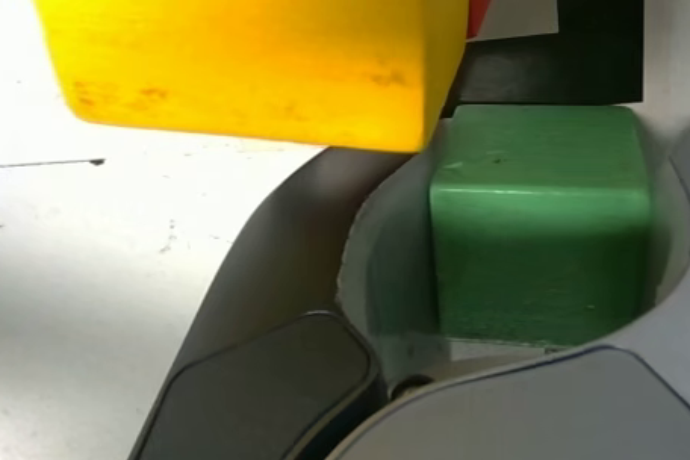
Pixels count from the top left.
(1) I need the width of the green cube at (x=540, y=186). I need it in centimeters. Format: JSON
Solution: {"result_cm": 3.9}
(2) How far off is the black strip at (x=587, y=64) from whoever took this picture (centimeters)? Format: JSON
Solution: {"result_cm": 13.3}
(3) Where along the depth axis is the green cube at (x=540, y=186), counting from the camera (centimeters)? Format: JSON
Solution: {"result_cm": 10.4}
